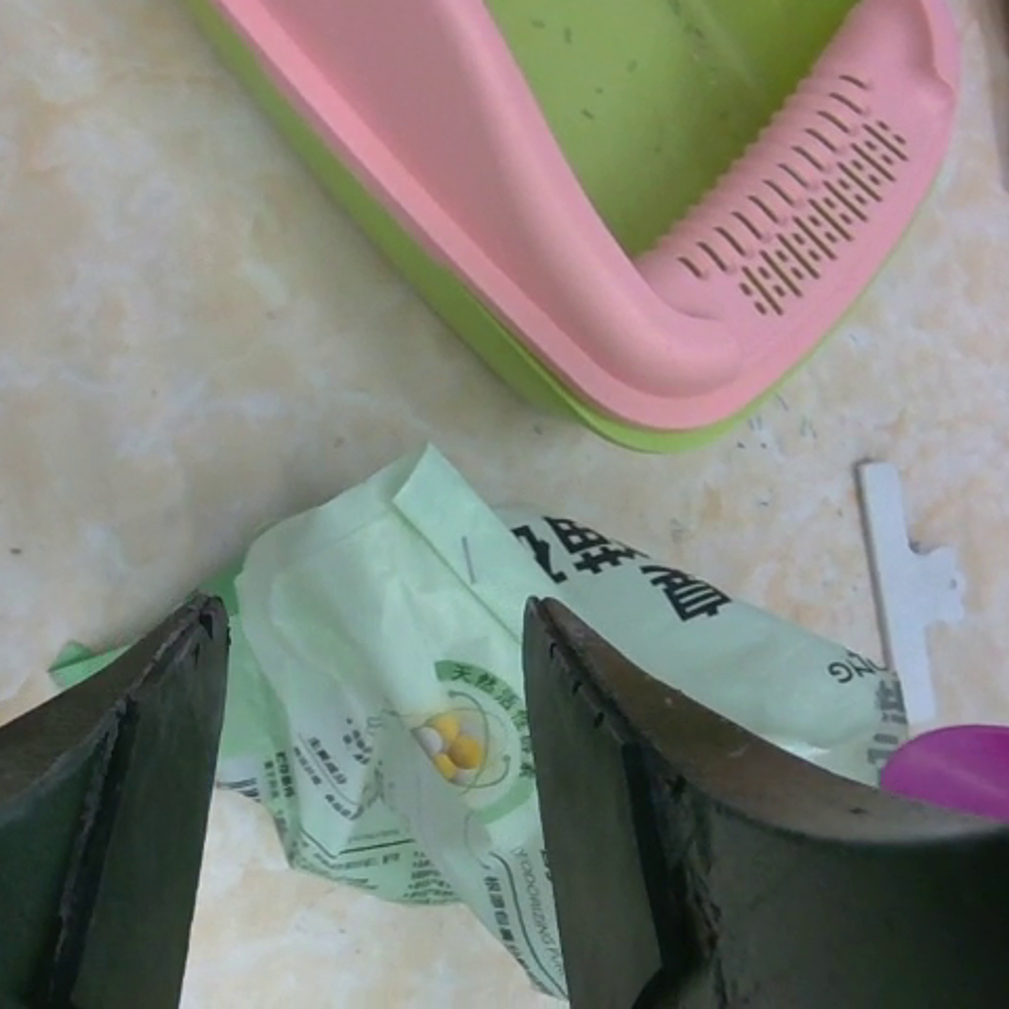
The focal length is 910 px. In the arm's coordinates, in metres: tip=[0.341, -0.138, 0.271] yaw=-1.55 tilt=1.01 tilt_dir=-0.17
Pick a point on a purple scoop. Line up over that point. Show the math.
Purple scoop: pixel (999, 772)
Where the gripper would land: (200, 611)
Offset right in the image ≈ 0.183 m
Offset up in the image ≈ -0.041 m
Image right, in the arm's axes = (cos(yaw), sin(yaw)) = (cos(-1.55), sin(-1.55)) = (0.021, -1.000)
Image up, in the arm's axes = (-sin(yaw), cos(yaw)) = (1.000, 0.021)
Move = offset right * image right + offset up * image up = 0.183 * (0.021, -1.000) + (-0.041) * (1.000, 0.021) = (-0.037, -0.184) m
Goal = tip + move = (0.341, -0.138) + (-0.037, -0.184) = (0.304, -0.322) m
Distance to move = sqrt((-0.037)^2 + (-0.184)^2) = 0.188 m
Lined up before moving (within 0.02 m)? 0.188 >= 0.02, so no
